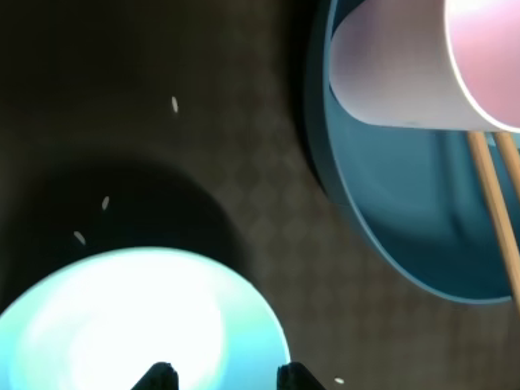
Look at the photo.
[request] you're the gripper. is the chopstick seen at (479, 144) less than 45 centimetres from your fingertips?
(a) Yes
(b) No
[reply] (a)
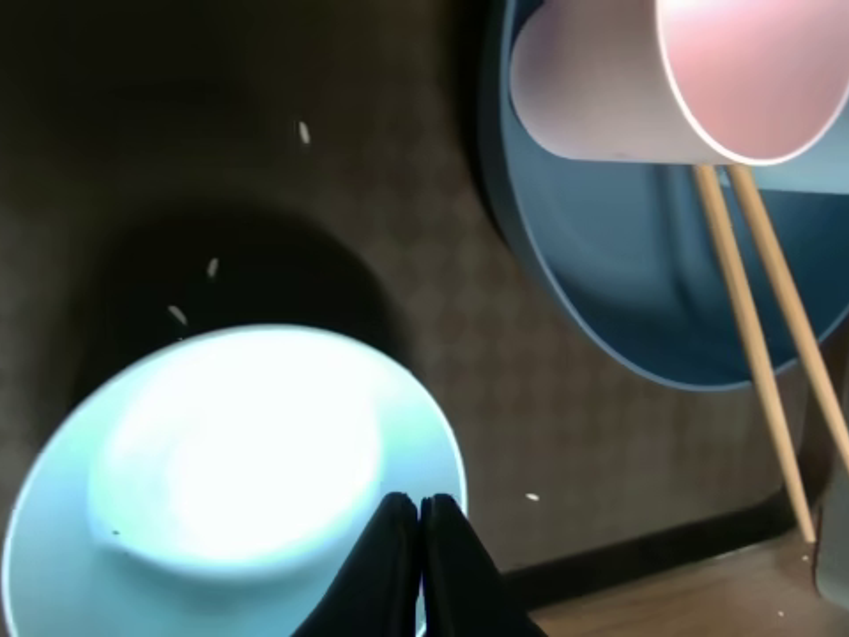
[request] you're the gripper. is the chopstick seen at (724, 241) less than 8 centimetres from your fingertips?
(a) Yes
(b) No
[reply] (b)
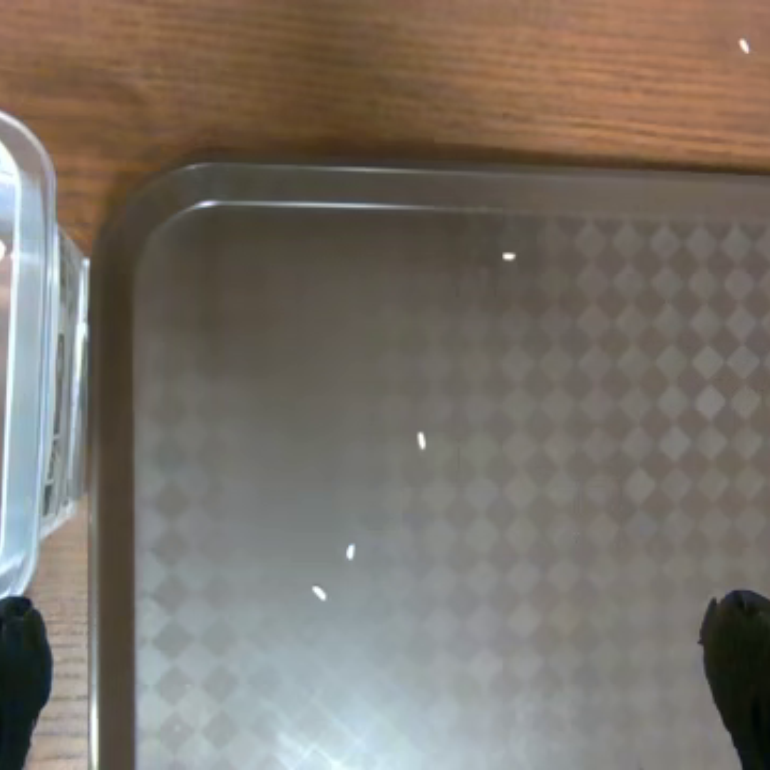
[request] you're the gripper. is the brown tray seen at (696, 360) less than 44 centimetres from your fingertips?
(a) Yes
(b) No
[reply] (a)
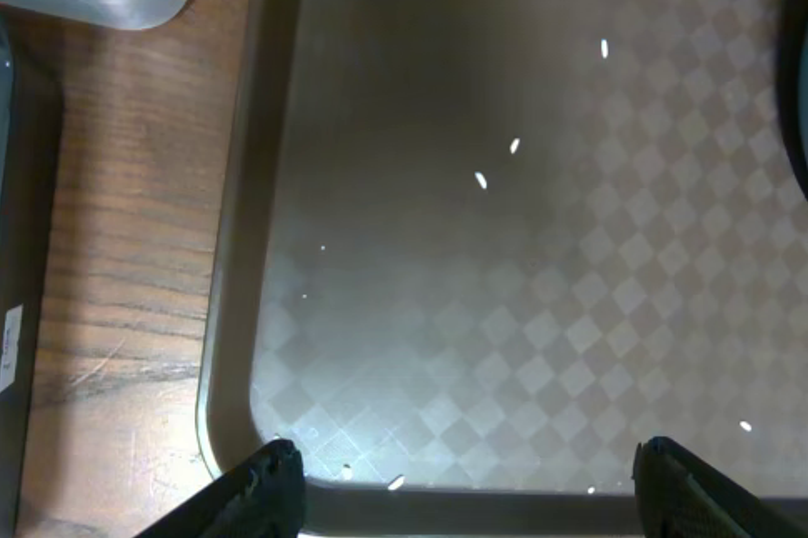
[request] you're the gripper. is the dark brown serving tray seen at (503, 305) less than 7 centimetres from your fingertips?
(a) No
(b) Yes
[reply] (a)
